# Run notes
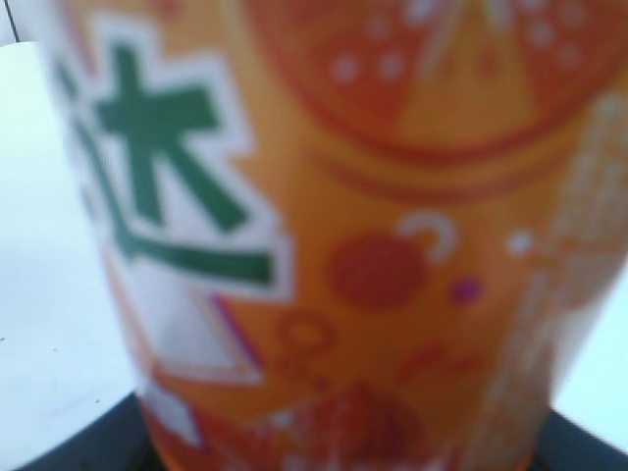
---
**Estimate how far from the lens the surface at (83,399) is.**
0.175 metres

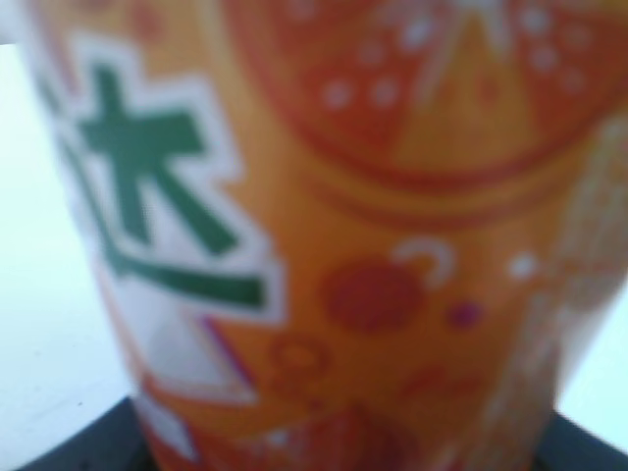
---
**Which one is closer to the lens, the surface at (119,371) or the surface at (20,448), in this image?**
The surface at (20,448)

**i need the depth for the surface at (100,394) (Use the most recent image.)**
0.178 metres

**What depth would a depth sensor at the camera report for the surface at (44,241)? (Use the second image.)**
0.255 metres

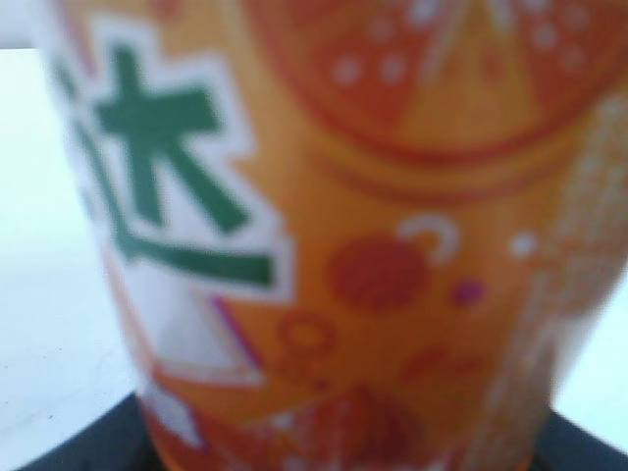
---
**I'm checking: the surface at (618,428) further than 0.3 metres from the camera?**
No

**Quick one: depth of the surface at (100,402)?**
0.175 metres

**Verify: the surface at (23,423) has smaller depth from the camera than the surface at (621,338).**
Yes

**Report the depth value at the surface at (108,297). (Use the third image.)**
0.221 metres

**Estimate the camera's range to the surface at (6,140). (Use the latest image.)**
0.359 metres

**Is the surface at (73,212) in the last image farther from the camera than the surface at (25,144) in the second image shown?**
No

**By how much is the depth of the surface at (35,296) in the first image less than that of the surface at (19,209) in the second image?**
0.061 metres

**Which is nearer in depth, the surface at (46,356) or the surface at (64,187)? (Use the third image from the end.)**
The surface at (46,356)

